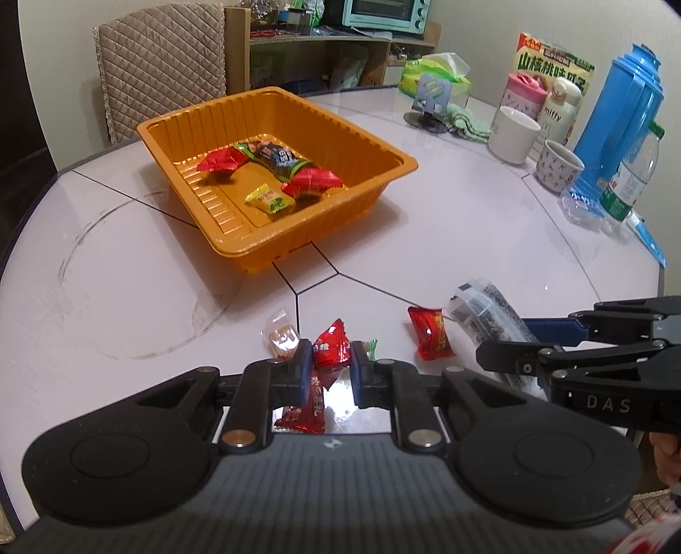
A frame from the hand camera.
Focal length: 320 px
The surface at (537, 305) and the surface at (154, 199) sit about 45.1 centimetres from each other.
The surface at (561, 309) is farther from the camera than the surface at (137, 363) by 8.4 centimetres.
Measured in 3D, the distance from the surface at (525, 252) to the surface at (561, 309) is 8.7 centimetres.
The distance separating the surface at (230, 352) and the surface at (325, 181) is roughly 18.2 centimetres.
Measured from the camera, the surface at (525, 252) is 34.4 centimetres away.
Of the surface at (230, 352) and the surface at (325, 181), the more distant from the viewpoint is the surface at (325, 181).
